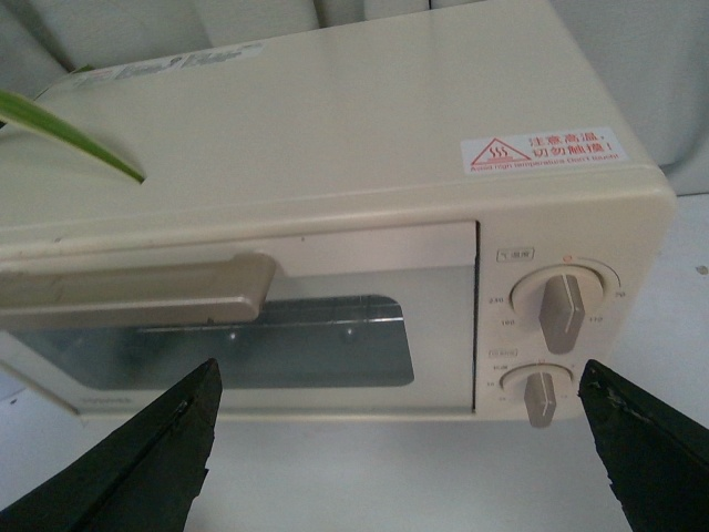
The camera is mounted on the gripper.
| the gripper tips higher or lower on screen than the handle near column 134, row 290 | lower |
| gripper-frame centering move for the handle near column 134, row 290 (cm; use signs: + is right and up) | [-9, -2] |
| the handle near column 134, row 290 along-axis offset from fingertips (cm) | 7 |
